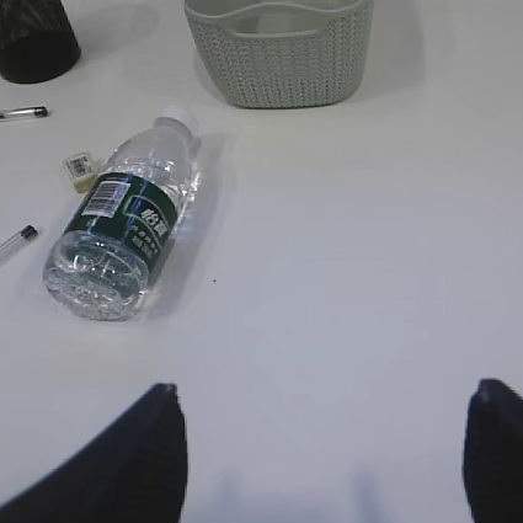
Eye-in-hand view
According to the wrist camera, the green woven basket at (278, 55) sits relative to the claw's center line at 1.2 inches up.
The left/right displacement of the eraser at (80, 167) relative to the tool tip is 7.2 inches left.
Centering the tool tip on the green woven basket at (278, 55) calls for a sideways translation of 1.0 inches left.
To be level with the eraser at (80, 167), the gripper must still advance 14.9 inches.
